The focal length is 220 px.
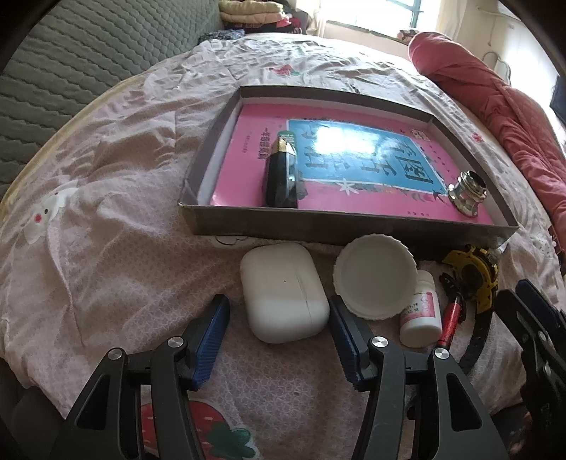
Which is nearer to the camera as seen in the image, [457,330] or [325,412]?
[325,412]

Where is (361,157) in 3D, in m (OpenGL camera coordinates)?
(0.080, 0.083, -0.192)

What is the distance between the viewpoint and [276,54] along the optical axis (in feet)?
1.470

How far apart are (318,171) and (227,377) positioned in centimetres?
16.6

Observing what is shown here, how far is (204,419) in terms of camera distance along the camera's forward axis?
84 mm

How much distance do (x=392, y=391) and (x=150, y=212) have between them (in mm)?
180

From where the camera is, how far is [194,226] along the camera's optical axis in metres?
0.126

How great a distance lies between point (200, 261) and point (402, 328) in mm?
126

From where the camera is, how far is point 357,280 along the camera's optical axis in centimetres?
11.8

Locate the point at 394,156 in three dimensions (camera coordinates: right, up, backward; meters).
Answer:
(0.126, 0.094, -0.201)

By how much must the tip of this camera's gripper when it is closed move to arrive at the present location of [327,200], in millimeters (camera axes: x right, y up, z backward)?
(36, 67, -29)

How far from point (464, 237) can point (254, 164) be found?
7.31 inches

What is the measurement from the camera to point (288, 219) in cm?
11.7

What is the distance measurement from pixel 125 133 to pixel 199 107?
0.353 feet

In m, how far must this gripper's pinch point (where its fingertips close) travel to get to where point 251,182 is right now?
0.091

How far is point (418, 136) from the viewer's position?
0.792 ft

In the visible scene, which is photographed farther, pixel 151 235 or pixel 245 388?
pixel 151 235

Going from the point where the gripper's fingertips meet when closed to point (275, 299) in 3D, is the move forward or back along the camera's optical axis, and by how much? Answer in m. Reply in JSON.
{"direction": "back", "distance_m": 0.021}

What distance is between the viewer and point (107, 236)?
0.405 feet

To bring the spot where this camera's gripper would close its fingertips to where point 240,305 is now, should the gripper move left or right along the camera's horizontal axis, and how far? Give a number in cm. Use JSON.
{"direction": "left", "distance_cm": 2.1}

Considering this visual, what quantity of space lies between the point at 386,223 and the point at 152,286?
0.143 m

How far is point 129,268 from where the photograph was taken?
0.116 metres

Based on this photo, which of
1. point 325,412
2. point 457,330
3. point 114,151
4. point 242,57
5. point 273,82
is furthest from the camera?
point 242,57

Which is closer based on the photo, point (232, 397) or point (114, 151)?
point (232, 397)

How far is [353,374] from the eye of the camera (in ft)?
0.222

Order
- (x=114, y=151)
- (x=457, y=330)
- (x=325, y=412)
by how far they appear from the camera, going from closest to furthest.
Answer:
(x=325, y=412) → (x=457, y=330) → (x=114, y=151)

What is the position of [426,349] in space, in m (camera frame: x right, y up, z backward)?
(0.093, -0.068, -0.104)
